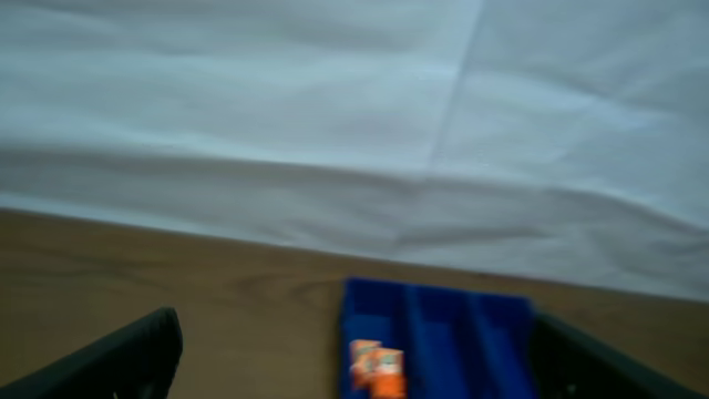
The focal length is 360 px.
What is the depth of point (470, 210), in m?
0.639
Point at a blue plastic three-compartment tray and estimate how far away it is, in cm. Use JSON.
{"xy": [459, 331], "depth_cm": 57.3}
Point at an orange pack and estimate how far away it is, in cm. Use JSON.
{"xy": [390, 381], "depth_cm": 46.3}
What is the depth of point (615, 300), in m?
0.772
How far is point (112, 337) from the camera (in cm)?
7.8
